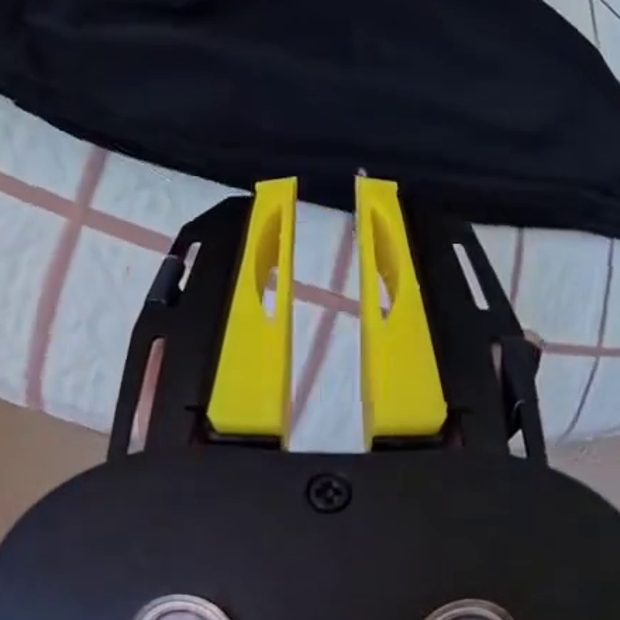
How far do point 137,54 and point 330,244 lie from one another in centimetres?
18.3

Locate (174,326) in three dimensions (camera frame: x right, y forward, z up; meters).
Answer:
(-0.028, 0.082, -0.004)

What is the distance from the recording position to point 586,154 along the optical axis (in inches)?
13.75

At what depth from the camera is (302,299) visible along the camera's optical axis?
274 mm

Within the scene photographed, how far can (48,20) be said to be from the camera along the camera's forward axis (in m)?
0.170

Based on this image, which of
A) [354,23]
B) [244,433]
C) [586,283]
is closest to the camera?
[244,433]

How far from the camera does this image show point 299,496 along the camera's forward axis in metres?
0.057

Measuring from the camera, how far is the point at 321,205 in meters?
0.269

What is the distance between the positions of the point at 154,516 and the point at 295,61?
271mm

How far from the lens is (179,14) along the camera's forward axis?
0.198 meters

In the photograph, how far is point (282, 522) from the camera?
0.054 metres

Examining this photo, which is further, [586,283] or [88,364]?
[586,283]

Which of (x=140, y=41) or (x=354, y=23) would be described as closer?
(x=140, y=41)

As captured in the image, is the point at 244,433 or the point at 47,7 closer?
the point at 244,433

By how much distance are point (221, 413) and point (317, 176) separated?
214mm

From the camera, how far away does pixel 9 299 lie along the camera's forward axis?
21.3 centimetres

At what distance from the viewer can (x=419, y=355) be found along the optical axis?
0.078 m

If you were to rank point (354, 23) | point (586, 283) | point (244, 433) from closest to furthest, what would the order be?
point (244, 433) → point (354, 23) → point (586, 283)

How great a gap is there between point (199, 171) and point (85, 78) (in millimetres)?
96

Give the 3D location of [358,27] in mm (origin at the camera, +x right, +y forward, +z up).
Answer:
(39, 248, 214)

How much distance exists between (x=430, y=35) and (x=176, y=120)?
0.757 feet

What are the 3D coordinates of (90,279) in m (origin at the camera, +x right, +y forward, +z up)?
(-0.137, 0.228, 0.012)

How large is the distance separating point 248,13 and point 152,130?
10.9 centimetres
